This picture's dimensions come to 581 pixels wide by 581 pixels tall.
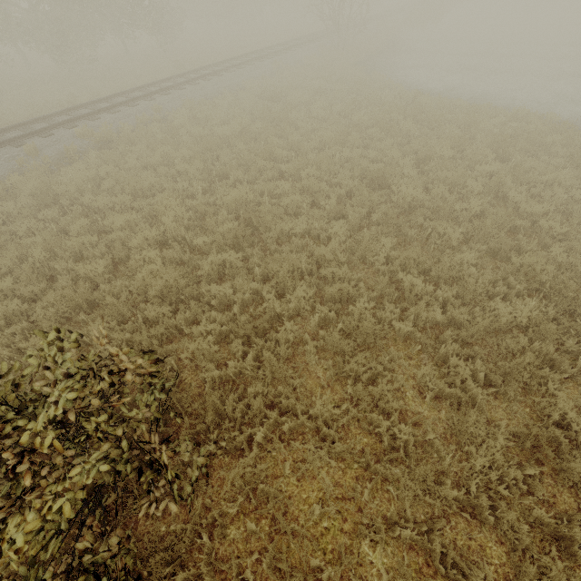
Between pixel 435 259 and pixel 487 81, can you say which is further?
pixel 487 81

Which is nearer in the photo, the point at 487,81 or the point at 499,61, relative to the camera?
the point at 487,81

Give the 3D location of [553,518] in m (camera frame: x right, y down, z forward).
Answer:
(3.05, 2.65, 3.38)

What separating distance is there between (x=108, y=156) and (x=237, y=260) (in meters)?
7.22

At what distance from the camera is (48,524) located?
2367 millimetres

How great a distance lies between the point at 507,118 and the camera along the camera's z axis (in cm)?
1087

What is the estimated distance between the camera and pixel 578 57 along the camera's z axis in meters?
18.8

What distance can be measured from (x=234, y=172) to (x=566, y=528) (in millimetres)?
9649

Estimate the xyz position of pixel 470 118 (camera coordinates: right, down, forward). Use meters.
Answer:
(6.58, -6.28, 10.60)

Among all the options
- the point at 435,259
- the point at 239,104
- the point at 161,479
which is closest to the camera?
the point at 161,479

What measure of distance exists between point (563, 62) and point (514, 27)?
16283mm

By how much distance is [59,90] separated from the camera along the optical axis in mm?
16594

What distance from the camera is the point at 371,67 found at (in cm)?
1931

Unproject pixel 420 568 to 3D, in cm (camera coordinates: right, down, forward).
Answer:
(141, 302, 315)

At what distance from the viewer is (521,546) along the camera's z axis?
3078 millimetres

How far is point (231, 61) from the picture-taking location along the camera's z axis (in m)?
19.0

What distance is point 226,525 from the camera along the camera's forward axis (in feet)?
11.4

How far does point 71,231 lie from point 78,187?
2.44 meters

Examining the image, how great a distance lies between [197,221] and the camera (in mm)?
7391

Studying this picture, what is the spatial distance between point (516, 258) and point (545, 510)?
13.1 ft

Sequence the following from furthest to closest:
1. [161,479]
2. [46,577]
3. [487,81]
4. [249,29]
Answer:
[249,29], [487,81], [161,479], [46,577]

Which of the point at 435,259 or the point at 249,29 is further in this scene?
the point at 249,29
